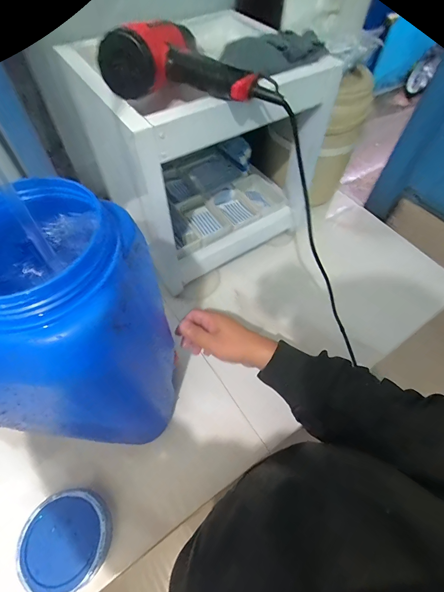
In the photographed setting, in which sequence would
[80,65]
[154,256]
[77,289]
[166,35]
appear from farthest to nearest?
[154,256]
[80,65]
[166,35]
[77,289]

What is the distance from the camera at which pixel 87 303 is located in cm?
21.4

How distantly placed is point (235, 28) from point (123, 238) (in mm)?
563

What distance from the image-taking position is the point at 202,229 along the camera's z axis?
0.653 m

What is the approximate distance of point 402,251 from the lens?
0.723 metres

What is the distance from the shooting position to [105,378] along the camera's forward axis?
11.49 inches

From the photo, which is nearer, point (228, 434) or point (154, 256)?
point (228, 434)

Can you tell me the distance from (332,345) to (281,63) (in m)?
0.502

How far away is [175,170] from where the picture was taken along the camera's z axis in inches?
29.71

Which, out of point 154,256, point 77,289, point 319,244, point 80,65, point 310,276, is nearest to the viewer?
point 77,289

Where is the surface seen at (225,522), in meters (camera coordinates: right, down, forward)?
(0.004, 0.266, 0.358)

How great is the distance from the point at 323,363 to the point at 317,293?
278 millimetres

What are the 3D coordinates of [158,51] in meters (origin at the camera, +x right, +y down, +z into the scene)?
(-0.079, -0.305, 0.380)

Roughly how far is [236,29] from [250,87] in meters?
0.302

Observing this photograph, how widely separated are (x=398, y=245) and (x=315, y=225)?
19.8cm

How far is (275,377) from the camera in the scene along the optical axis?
0.449 metres

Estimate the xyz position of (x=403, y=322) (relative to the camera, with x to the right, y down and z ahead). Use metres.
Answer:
(0.478, 0.068, 0.801)

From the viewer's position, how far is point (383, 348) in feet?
2.831

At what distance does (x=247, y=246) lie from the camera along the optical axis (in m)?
0.747

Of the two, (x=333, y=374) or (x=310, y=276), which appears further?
(x=310, y=276)

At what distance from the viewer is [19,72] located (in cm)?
46.3

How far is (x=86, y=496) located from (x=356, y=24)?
1.155 metres

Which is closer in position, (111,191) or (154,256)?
(154,256)
